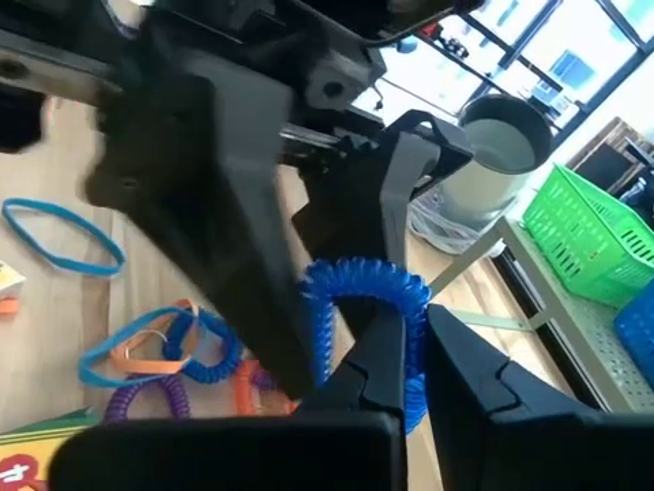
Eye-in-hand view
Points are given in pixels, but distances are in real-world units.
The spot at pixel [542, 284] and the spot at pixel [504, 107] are 25.8 cm apart.
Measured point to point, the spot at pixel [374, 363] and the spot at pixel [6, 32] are 10.2 cm apart.
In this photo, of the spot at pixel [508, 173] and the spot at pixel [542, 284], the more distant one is the spot at pixel [508, 173].
